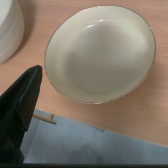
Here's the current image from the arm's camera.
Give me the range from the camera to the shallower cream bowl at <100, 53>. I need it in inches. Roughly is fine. Its depth is about 10 inches.
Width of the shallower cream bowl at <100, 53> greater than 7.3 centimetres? Yes
